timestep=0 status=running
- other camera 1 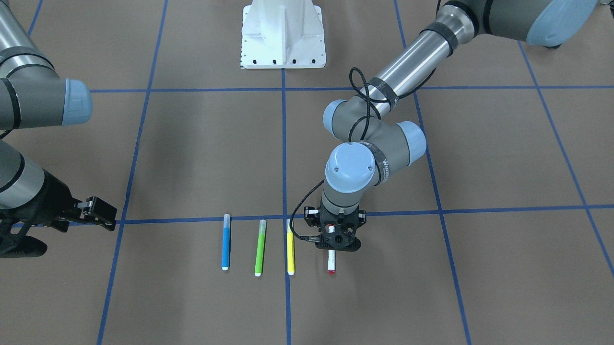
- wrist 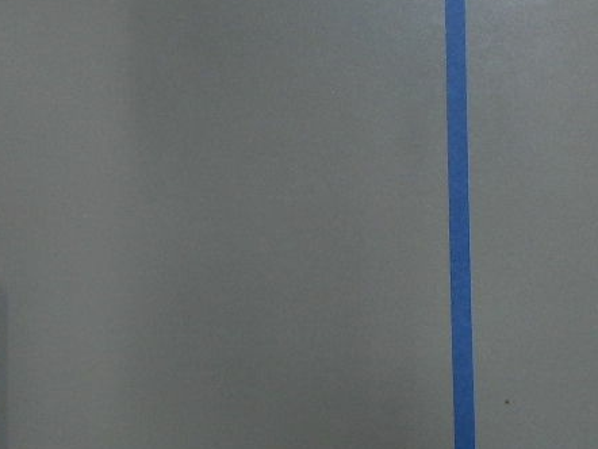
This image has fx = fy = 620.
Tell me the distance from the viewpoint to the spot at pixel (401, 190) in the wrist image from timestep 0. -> Somewhere near 12.3 inches.
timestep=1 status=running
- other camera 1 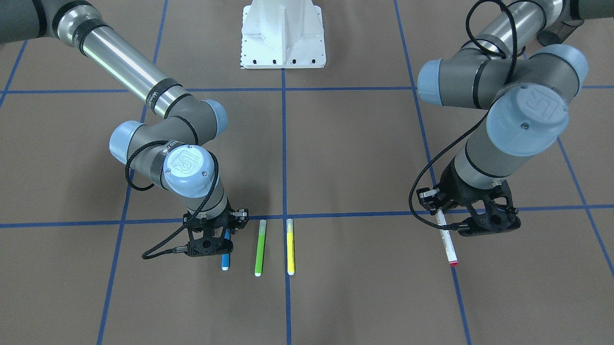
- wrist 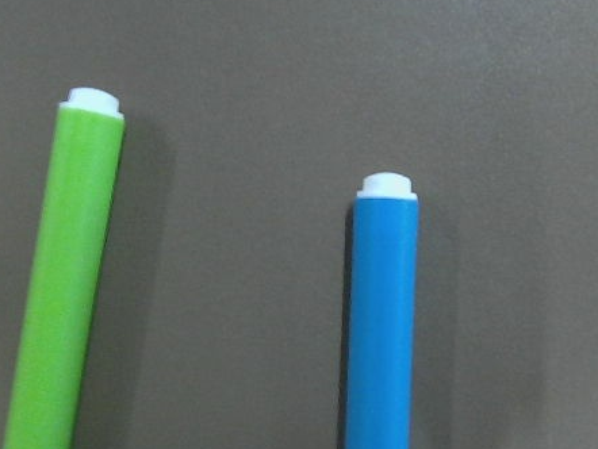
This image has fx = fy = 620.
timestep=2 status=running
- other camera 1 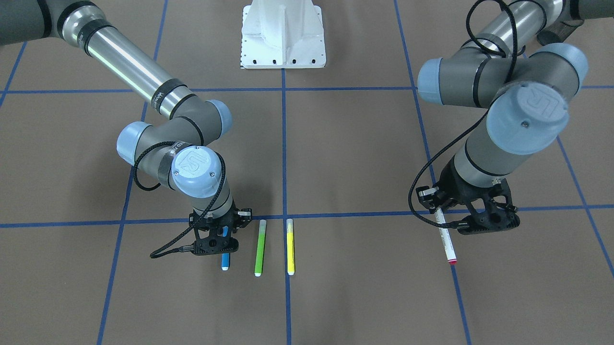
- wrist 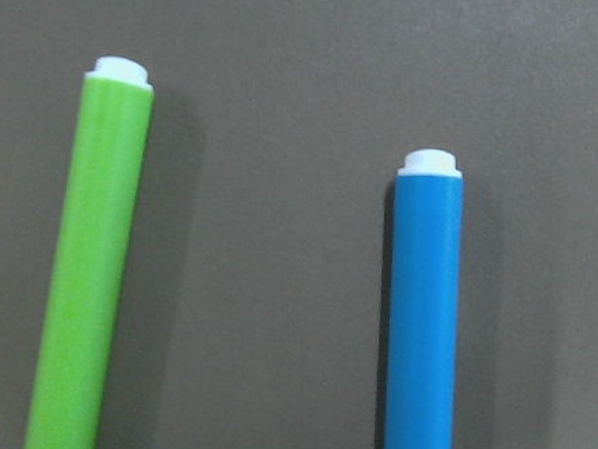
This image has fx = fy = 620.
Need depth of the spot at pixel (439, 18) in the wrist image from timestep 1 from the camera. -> About 6.4 inches from the camera.
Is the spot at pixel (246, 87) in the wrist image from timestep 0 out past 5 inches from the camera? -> Yes.
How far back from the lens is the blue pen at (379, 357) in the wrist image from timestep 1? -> About 5.9 inches from the camera.
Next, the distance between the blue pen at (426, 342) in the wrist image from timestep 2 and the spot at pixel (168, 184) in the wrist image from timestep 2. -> Best guess: 2.9 inches.
